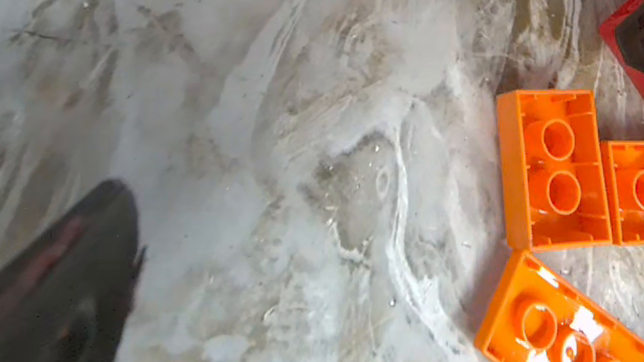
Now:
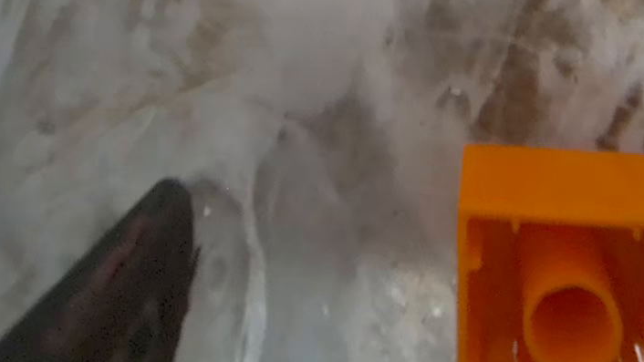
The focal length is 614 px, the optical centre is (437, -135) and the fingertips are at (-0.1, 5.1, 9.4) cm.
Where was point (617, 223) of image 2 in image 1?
[569, 94]
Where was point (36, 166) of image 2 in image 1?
[285, 133]
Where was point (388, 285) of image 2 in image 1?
[463, 177]
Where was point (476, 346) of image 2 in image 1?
[524, 151]
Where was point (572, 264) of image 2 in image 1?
[554, 114]
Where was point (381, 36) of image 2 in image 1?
[454, 56]
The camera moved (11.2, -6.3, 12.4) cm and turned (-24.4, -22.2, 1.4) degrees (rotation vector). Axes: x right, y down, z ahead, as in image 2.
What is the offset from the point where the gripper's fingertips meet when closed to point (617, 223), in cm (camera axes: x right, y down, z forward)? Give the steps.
Match in image 1: (569, 94)
Lens distortion: small
Corrected for the turn = (569, 94) rotated by (24.4, 22.2, -1.4) degrees = (842, -172)
Parallax in y = -172 − 223 = -395 px
Pixels from centre = -172 − (-135) = -37 px
Depth = (focal length × move down − pixels from centre × move ahead) ÷ parallax = (614 × (-6.3) − (-37) × 12.4) ÷ (-395) = (-3868.2 − (-458.8)) ÷ (-395) = -3409.4 ÷ (-395) = 8.6 cm
Right of the camera ≈ 2.5 cm
Down from the camera ≈ 4.7 cm
Offset = (right, down, depth) − fingertips = (2.5, 4.7, 8.6) − (-0.1, 5.1, 9.4) = (2.6, -0.4, -0.8) cm
Between the fingers? maybe
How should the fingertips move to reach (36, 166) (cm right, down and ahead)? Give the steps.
Match in image 1: (285, 133)
Lens distortion: small
Corrected for the turn = (285, 133) rotated by (24.4, 22.2, -1.4) degrees = (535, -148)
Parallax in x = 535 − 36 = 499 px
Pixels from centre = 535 − 437 = 98 px
Depth = (focal length × move right − pixels from centre × move ahead) ÷ parallax = (614 × 11.2 − 98 × 12.4) ÷ 499 = (6876.8 − 1215.2) ÷ 499 = 5661.6 ÷ 499 = 11.3 cm
Right of the camera ≈ -7.4 cm
Down from the camera ≈ 5.2 cm
Offset = (right, down, depth) − fingertips = (-7.4, 5.2, 11.3) − (-0.1, 5.1, 9.4) = (-7.3, 0.1, 1.9) cm
Between the fingers? no
